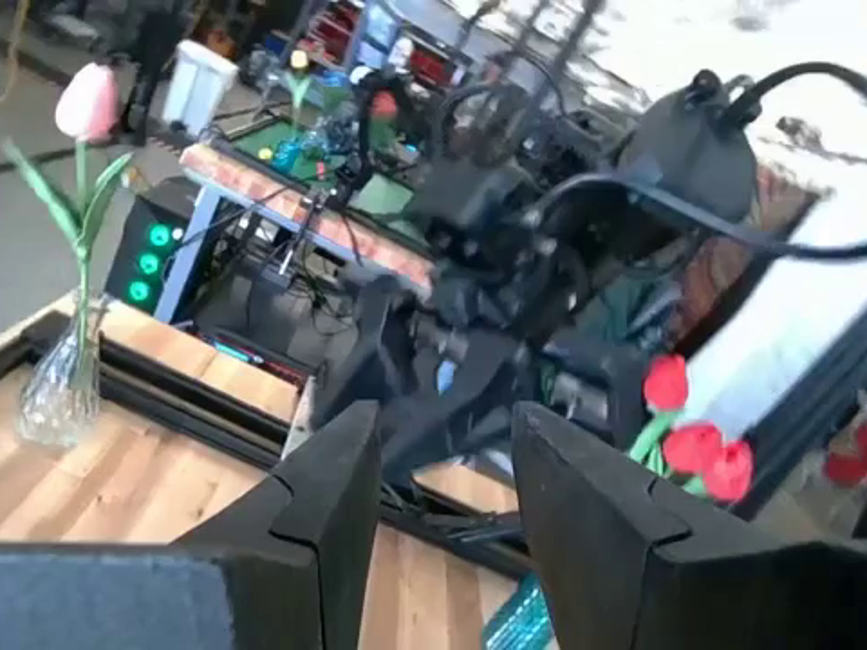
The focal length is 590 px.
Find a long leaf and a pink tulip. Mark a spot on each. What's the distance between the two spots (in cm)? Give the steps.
Long leaf: pixel (64, 213), depth ≈ 42.0 cm
Pink tulip: pixel (89, 102), depth ≈ 39.3 cm
Offset in the image plane ≈ 7.8 cm
Depth offset = 42.0 - 39.3 = 2.7 cm
Total distance = √(offset in the image plane² + depth offset²) = √(7.8² + 2.7²) = 8.3 cm
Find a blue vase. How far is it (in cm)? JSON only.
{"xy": [526, 616], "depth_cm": 55.9}
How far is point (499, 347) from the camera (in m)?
0.261
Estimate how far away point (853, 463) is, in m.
4.261
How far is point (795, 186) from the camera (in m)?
3.064
